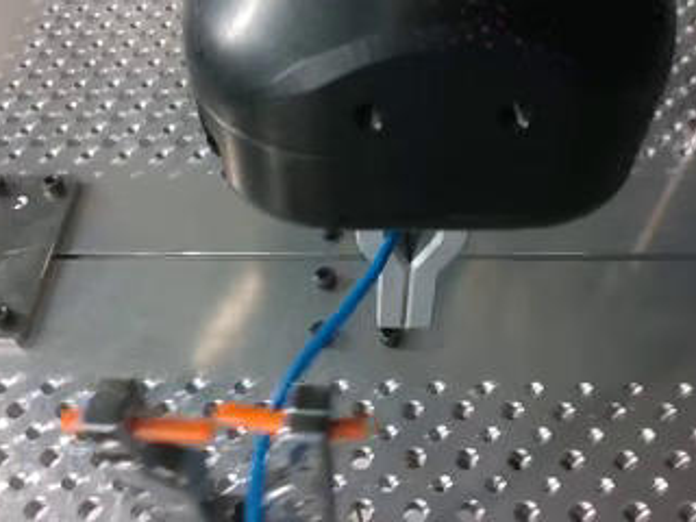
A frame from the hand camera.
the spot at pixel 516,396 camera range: 10.5 in
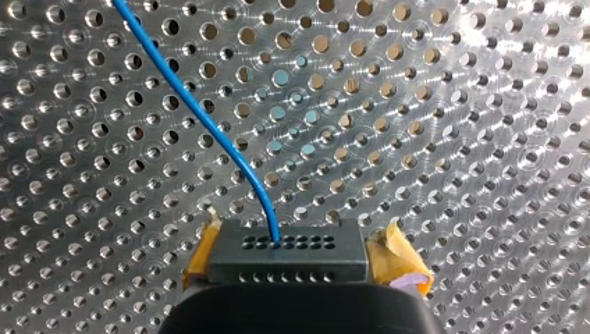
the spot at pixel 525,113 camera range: 9.4 in
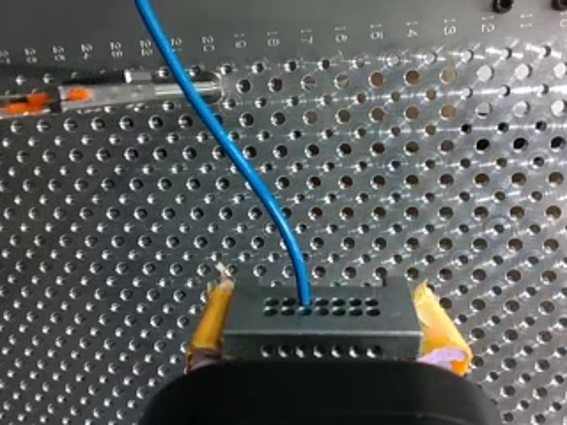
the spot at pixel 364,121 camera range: 12.4 in
